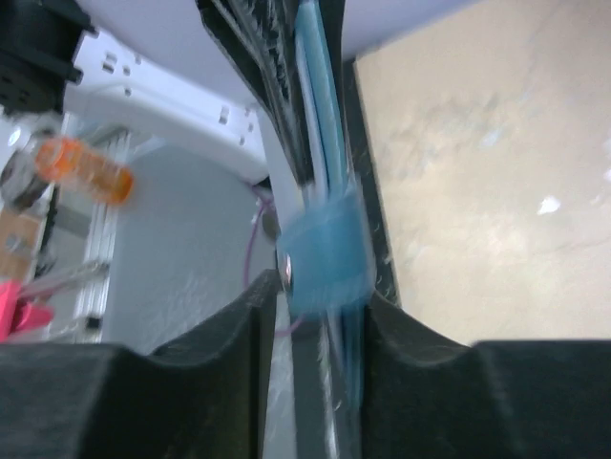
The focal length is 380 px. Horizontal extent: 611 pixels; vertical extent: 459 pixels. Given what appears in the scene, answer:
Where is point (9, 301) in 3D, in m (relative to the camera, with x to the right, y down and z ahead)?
(-0.643, 0.142, 0.786)

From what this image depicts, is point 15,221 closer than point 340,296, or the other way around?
point 340,296

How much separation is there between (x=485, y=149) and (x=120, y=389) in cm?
49.9

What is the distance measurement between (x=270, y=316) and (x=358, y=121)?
508 millimetres

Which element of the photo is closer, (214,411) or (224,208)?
(214,411)

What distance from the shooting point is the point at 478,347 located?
0.034 m

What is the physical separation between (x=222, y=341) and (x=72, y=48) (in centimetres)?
34.3

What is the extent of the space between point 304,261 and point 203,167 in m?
0.641

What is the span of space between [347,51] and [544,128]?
343mm

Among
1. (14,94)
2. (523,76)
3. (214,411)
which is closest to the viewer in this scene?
(214,411)

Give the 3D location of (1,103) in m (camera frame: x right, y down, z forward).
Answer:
(-0.251, -0.106, 0.300)

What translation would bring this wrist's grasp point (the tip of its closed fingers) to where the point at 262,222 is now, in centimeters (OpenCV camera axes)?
(-7.5, -3.5, 42.7)

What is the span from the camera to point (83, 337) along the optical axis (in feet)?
2.197

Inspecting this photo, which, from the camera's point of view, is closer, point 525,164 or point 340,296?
point 340,296

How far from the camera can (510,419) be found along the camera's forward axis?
0.030 m

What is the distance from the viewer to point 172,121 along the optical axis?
349 millimetres

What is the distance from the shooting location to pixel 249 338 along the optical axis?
0.264ft

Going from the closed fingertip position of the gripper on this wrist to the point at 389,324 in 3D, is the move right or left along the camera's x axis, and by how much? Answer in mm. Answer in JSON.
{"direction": "right", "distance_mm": 19}

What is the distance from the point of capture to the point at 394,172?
50.9 centimetres

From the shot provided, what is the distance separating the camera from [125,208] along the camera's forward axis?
76.8 centimetres

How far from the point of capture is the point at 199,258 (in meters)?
0.617

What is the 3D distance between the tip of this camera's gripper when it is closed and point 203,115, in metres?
0.269

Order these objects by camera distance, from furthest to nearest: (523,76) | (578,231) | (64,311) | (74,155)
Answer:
(64,311), (74,155), (523,76), (578,231)

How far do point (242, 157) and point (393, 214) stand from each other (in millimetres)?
210

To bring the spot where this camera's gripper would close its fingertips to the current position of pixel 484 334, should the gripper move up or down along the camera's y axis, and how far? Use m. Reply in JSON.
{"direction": "down", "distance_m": 0.088}

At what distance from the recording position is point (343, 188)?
0.101m

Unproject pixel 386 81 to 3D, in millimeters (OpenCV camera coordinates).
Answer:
(114, -234, 572)
